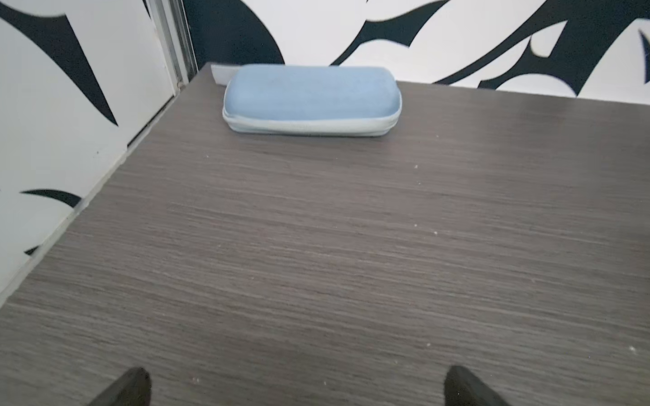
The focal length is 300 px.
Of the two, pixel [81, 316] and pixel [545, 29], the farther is pixel [545, 29].
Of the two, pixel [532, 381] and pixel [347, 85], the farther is pixel [347, 85].
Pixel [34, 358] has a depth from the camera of 15.4 centimeters.
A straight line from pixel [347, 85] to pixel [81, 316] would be 28.4 centimeters long.
